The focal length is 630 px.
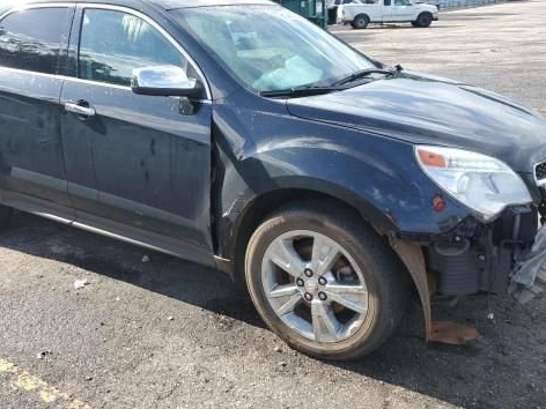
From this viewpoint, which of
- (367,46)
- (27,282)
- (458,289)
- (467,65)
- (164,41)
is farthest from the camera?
(367,46)

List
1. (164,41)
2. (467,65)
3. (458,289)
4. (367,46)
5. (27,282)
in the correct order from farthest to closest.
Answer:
(367,46) → (467,65) → (27,282) → (164,41) → (458,289)

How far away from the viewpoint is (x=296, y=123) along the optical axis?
3103 mm

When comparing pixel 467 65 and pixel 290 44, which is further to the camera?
pixel 467 65

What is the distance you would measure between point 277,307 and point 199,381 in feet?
1.81

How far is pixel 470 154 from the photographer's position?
2.94 metres

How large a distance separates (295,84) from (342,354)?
149cm

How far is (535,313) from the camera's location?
12.1ft

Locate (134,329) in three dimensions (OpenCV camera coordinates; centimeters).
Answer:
(-79, 72, 355)

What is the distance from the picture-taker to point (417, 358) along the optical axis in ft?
10.8

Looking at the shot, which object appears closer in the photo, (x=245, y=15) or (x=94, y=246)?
(x=245, y=15)

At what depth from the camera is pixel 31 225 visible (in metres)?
5.14

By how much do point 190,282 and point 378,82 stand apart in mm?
1755

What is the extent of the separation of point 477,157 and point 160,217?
1.75 m

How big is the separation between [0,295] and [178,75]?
1924mm

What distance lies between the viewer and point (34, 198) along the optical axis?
4.26 m

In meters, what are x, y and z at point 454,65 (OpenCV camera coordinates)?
(4.35, -3.36, 15.41)

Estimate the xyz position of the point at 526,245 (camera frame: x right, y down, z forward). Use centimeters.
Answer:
(119, 19, 303)

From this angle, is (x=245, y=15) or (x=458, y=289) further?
(x=245, y=15)

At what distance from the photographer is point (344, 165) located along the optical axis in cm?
293

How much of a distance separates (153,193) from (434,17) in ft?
116

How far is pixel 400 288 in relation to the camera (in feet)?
9.88

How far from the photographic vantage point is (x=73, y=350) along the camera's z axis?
3346mm
